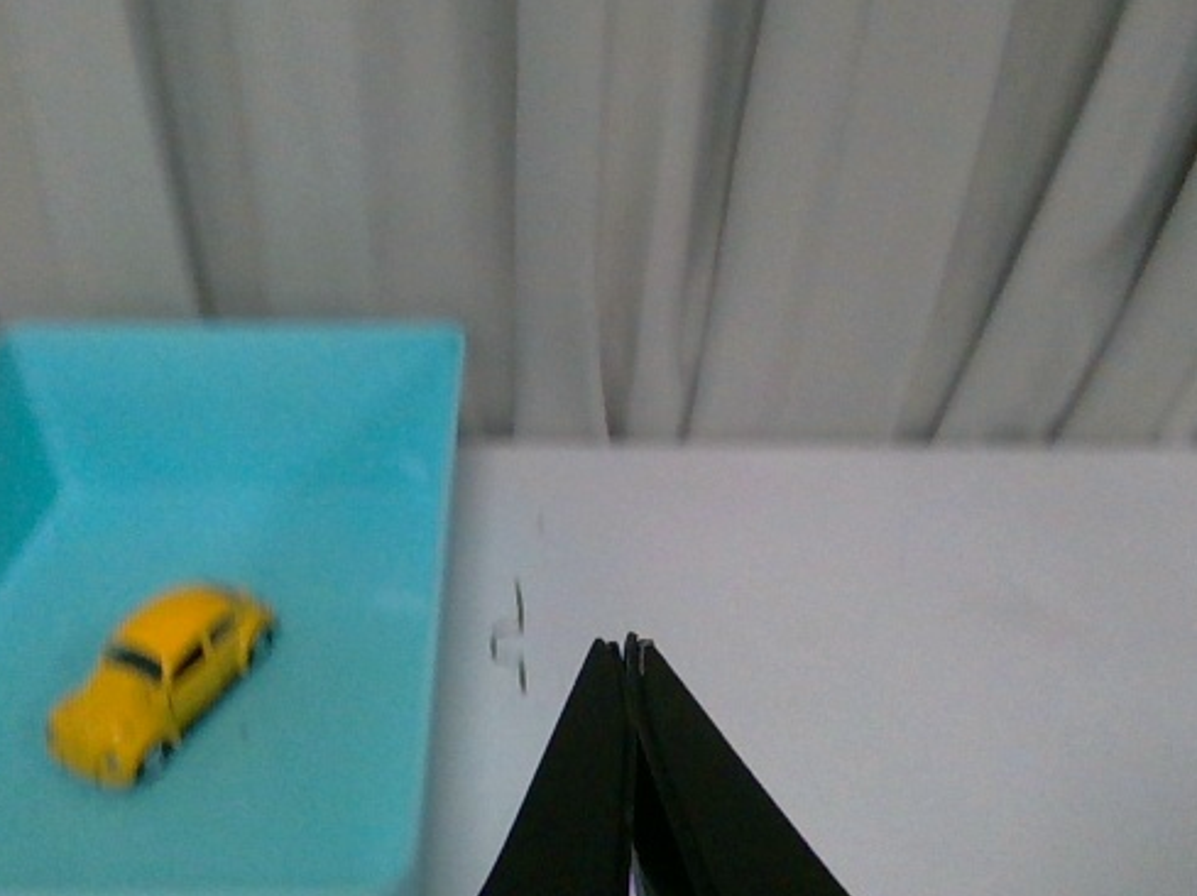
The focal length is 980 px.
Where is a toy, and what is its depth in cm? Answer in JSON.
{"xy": [192, 640], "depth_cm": 39.8}
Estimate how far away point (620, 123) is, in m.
0.486
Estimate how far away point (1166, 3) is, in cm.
44.2
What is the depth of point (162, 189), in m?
0.488
